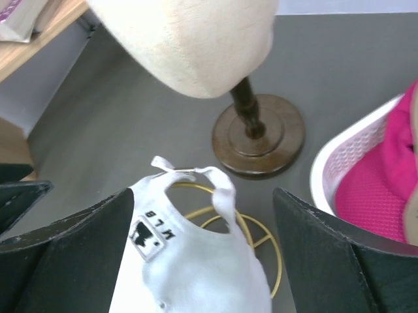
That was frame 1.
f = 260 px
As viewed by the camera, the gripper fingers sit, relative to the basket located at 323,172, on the left.
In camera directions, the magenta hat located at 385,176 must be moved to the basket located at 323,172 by 5.7 centimetres to the left, 0.3 centimetres up and 2.7 centimetres forward.
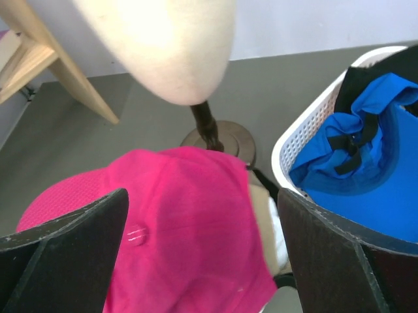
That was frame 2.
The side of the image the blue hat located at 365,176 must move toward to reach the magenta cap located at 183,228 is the left.
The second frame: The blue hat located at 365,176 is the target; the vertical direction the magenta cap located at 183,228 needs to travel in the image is up.
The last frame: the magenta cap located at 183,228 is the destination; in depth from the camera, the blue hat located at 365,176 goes closer
